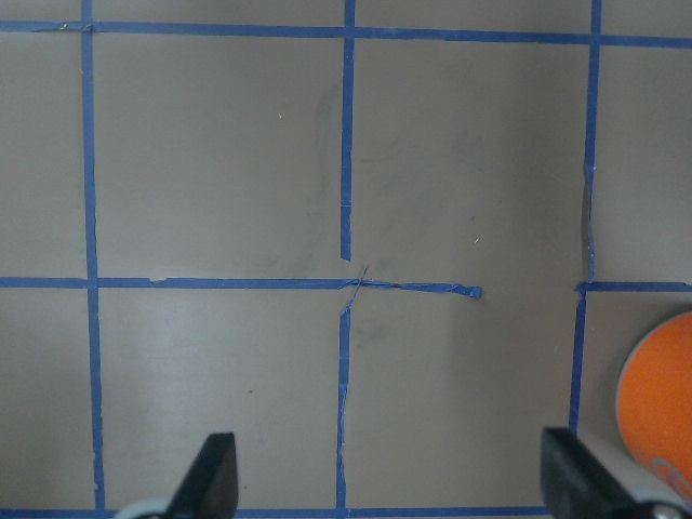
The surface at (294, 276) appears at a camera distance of 19.2 in.
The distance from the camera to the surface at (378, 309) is 19.4 in.
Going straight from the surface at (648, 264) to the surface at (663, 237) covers 1.2 in.
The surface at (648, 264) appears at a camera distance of 19.6 in.
